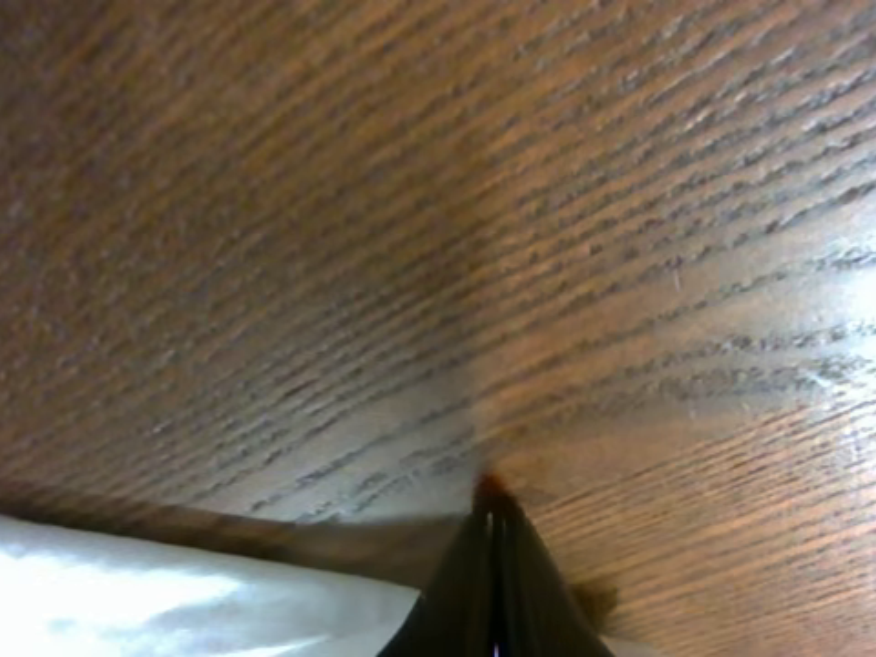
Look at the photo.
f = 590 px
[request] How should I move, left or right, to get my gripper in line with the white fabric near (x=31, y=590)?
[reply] Left
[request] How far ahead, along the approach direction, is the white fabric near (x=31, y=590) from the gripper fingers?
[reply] 9 millimeters
